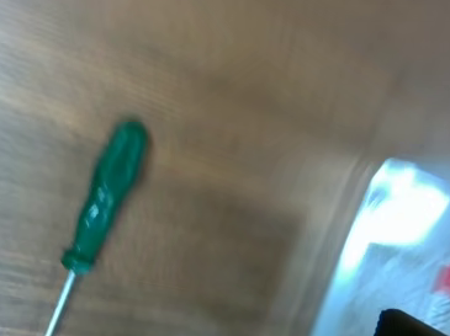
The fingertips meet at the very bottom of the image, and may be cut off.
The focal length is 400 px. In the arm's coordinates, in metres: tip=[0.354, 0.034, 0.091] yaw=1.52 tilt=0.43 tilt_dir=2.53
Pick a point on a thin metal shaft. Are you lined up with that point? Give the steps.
Thin metal shaft: pixel (70, 277)
Spot straight below the gripper: (134, 234)
Gap right in the picture ≈ -0.031 m
Gap up in the picture ≈ -0.020 m
Picture right, in the arm's axes = (cos(yaw), sin(yaw)) = (cos(1.52), sin(1.52)) = (0.051, 0.999)
Picture up, in the arm's axes = (-sin(yaw), cos(yaw)) = (-0.999, 0.051)
Move = gap right × picture right + gap up × picture up = -0.031 × (0.051, 0.999) + (-0.020) × (-0.999, 0.051) = (0.018, -0.032) m
Target = tip + move = (0.354, 0.034) + (0.018, -0.032) = (0.372, 0.002) m
Length of the move = √(0.018² + (-0.032)²) = 0.037 m
Lined up (within 0.02 m)? 0.037 ≥ 0.02, so no
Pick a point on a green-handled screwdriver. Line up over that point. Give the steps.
Green-handled screwdriver: pixel (120, 161)
Spot straight below the gripper: (134, 234)
Gap right in the picture ≈ -0.008 m
Gap up in the picture ≈ 0.037 m
Picture right, in the arm's axes = (cos(yaw), sin(yaw)) = (cos(1.52), sin(1.52)) = (0.051, 0.999)
Picture up, in the arm's axes = (-sin(yaw), cos(yaw)) = (-0.999, 0.051)
Move = gap right × picture right + gap up × picture up = -0.008 × (0.051, 0.999) + 0.037 × (-0.999, 0.051) = (-0.037, -0.006) m
Target = tip + move = (0.354, 0.034) + (-0.037, -0.006) = (0.317, 0.028) m
Length of the move = √((-0.037)² + (-0.006)²) = 0.037 m
Lined up to begin with (within 0.02 m)? 0.037 ≥ 0.02, so no
